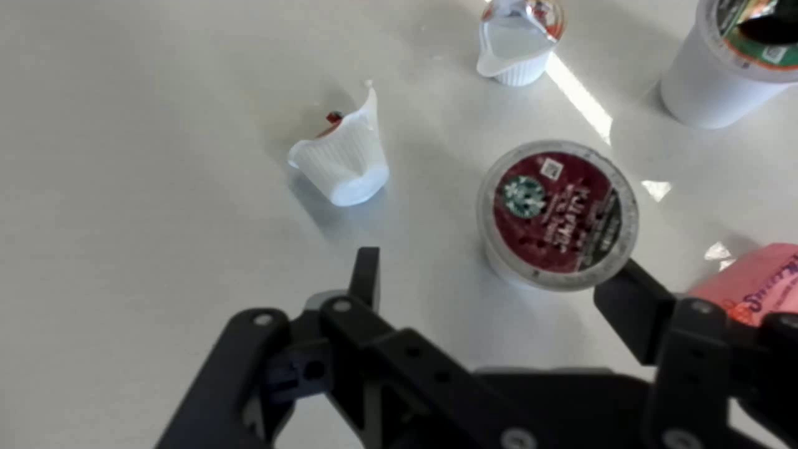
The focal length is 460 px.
How wide does the hand have to open to take the coffee pod located at <558, 215>?
4.9cm
What is the true 3D distance from the green-lidded pod located at <727, 68> to the creamer tub located at <517, 47>?
7.3cm
